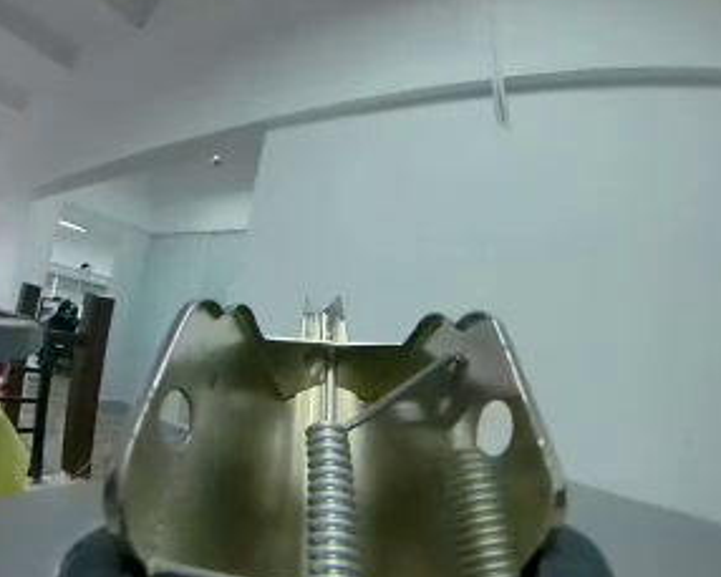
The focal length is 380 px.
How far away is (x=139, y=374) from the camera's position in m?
4.876

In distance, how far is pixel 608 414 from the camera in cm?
93.0

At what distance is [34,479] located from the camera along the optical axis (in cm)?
171.7

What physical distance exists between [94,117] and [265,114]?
2.068 meters

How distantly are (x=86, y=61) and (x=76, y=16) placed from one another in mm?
512

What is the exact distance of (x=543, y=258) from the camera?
108.6cm

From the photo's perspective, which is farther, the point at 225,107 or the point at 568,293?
the point at 225,107

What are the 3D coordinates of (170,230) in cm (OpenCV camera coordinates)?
(-279.3, -82.9, 514.7)

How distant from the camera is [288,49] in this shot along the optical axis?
5.495 feet

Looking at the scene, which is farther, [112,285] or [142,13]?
[112,285]

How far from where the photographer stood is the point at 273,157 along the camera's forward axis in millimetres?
1628

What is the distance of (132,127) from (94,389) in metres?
1.754

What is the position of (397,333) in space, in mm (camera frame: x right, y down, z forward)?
(120, 149, 1236)

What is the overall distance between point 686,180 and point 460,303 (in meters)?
0.809

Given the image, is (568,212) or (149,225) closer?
(568,212)

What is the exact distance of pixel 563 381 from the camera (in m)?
1.000

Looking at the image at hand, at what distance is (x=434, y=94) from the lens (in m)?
1.321
